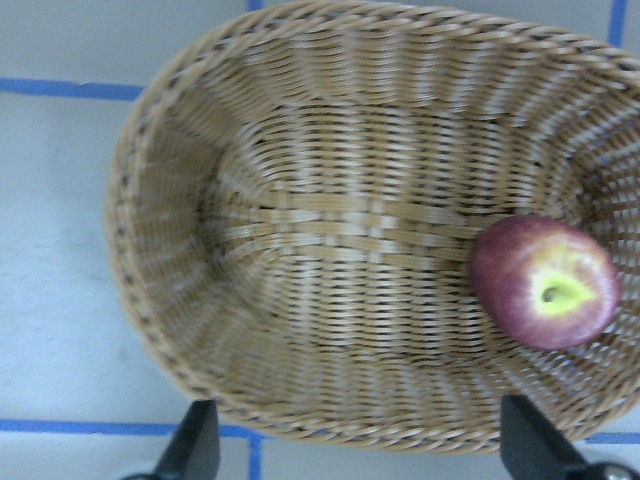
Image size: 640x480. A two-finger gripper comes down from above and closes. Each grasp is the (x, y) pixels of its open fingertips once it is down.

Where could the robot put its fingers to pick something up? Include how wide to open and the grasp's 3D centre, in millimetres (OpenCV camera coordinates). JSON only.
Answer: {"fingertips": [[500, 348], [569, 209]], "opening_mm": 90, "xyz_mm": [124, 23, 272]}

